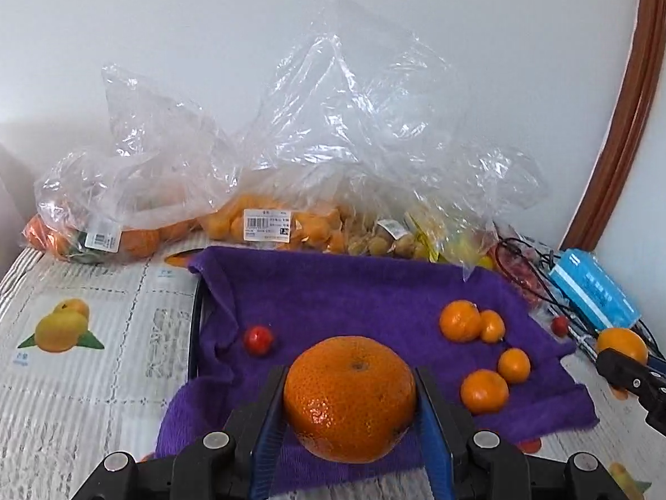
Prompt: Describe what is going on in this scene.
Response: A gripper is holding an orange citrus fruit above a purple towel, where smaller orange fruits and a small red one are lying. Clear plastic bags of fruit are lined up behind the towel against a pale wall. A blue package and some dark cables are off to the right.

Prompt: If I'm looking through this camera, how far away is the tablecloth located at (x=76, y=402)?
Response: 0.176 m

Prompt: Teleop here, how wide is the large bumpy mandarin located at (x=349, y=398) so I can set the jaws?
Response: 0.040 m

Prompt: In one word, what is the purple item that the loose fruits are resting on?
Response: Towel

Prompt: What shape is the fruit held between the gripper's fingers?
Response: Round and slightly flattened

